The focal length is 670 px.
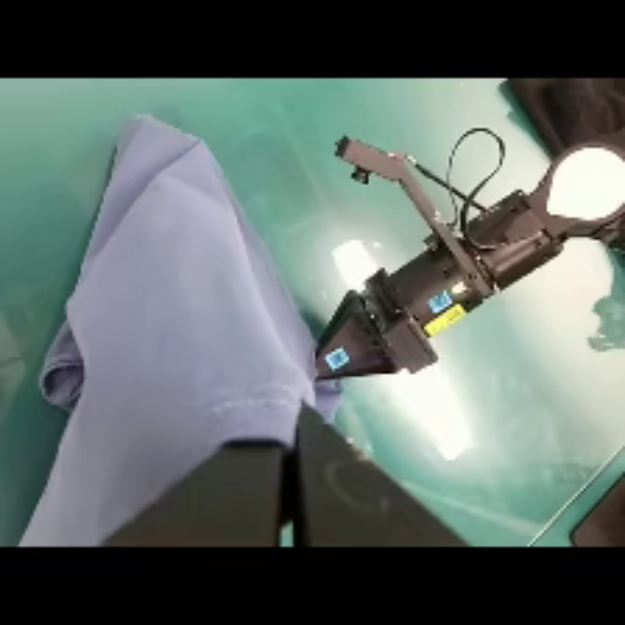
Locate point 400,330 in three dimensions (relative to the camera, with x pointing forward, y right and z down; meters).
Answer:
(0.474, 0.077, 0.005)

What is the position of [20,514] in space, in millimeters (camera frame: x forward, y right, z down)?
(435, -175, 124)

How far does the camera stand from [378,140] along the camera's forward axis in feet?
2.353

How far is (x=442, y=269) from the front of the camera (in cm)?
47.2

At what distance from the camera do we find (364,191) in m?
0.685

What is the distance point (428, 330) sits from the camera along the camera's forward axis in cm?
47.6

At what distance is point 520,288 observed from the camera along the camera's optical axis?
75.4 cm

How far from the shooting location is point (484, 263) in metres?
0.475

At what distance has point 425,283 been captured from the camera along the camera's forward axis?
0.474 m

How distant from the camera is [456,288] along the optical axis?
0.467 metres

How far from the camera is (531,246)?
18.64 inches

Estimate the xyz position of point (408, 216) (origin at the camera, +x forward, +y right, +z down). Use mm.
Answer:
(703, 123, -112)
